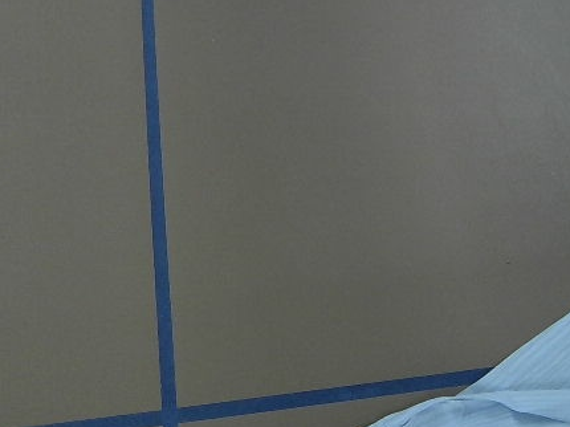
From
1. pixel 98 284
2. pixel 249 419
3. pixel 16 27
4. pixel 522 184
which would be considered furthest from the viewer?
pixel 16 27

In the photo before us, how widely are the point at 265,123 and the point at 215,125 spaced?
0.040 meters

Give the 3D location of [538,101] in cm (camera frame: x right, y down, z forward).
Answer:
(21.3, -9.4, 51.3)

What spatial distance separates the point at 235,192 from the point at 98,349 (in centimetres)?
14.9

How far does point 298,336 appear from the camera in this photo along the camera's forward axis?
0.433 m

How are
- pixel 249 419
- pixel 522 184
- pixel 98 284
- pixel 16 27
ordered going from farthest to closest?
1. pixel 16 27
2. pixel 522 184
3. pixel 98 284
4. pixel 249 419

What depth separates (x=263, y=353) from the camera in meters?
0.427

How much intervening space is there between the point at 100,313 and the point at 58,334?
0.030 meters

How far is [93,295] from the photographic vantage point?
438mm

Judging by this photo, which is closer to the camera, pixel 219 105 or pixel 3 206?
pixel 3 206

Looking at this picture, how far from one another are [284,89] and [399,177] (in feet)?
0.388

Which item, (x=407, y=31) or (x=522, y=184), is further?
(x=407, y=31)

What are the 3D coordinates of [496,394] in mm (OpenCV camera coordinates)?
(145, 124, 414)

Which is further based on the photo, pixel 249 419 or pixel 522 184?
pixel 522 184

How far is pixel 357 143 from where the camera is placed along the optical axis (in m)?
0.491

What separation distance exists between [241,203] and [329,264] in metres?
0.081

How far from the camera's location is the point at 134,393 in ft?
1.360

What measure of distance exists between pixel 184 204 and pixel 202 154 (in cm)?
4.4

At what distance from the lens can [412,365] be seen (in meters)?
0.428

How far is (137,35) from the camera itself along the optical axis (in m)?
0.519

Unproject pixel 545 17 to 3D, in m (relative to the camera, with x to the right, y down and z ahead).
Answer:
(0.231, -0.173, 0.545)

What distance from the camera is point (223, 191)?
0.471m

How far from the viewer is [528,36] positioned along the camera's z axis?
0.537m
